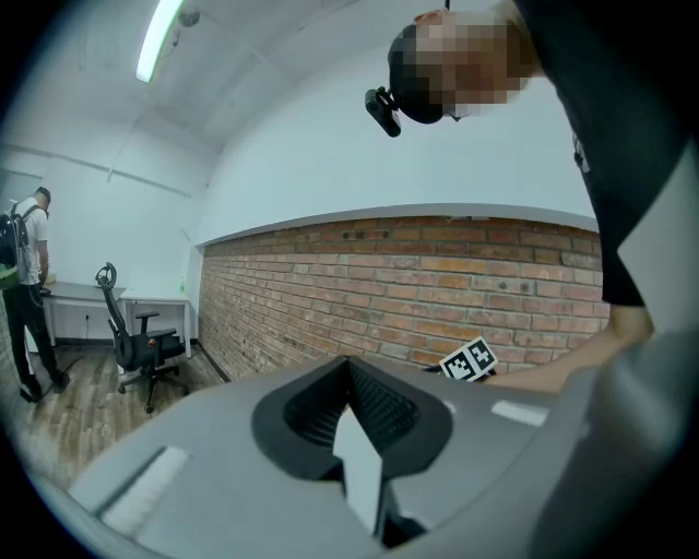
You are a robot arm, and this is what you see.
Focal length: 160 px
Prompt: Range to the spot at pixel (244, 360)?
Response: 107.9 cm

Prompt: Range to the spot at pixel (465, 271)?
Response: 49.6 cm

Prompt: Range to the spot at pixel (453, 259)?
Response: 52.0 cm

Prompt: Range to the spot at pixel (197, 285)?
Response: 174.7 cm

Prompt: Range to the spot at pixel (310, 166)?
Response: 70.8 cm

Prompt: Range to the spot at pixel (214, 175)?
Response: 170.1 cm

